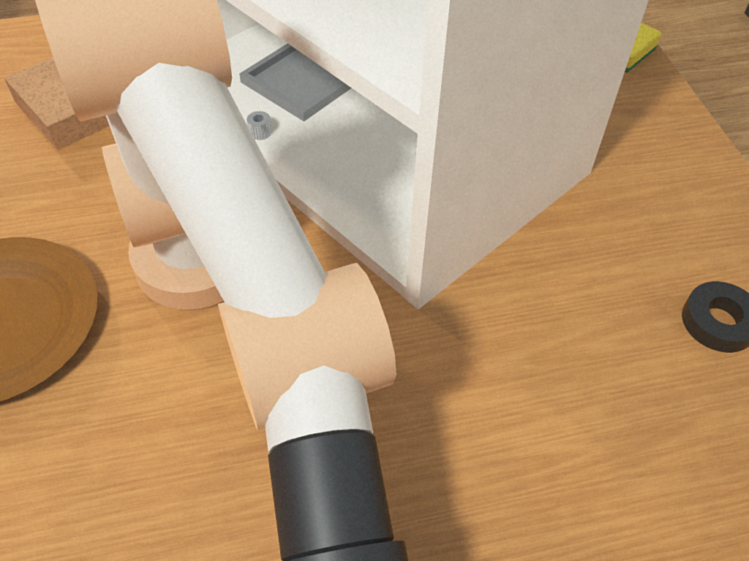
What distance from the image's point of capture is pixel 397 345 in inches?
27.61

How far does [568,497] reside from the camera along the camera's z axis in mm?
614

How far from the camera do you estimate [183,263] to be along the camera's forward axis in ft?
2.305

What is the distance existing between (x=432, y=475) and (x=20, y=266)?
0.451 meters

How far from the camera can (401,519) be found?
1.973ft

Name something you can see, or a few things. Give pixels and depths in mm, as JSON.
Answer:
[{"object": "gear", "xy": [260, 125], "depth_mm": 828}]

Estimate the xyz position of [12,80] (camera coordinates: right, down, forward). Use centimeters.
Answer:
(-42.2, -23.3, 87.4)

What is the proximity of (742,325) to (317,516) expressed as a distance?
463 mm

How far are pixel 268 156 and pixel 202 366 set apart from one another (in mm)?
261

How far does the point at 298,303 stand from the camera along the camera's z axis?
48.8 centimetres

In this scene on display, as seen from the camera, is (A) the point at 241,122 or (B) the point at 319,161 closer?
(A) the point at 241,122

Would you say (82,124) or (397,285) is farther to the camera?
(82,124)

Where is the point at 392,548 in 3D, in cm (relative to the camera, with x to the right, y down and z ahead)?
(1.1, 16.0, 44.8)

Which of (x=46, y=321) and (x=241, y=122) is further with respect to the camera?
(x=46, y=321)

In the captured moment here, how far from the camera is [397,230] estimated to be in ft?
2.510

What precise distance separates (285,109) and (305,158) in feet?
0.277

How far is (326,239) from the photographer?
78.0 centimetres

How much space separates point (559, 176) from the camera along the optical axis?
783 millimetres
